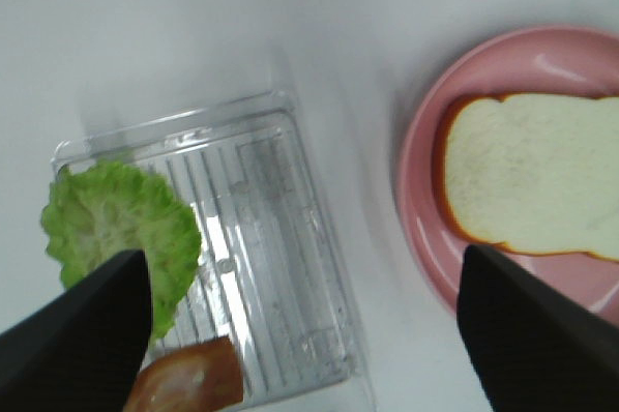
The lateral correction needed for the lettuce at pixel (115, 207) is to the left.
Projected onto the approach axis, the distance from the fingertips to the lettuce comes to 0.170 meters.
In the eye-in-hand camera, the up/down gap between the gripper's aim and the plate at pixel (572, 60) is 0.008 meters up.
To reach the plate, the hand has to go right.
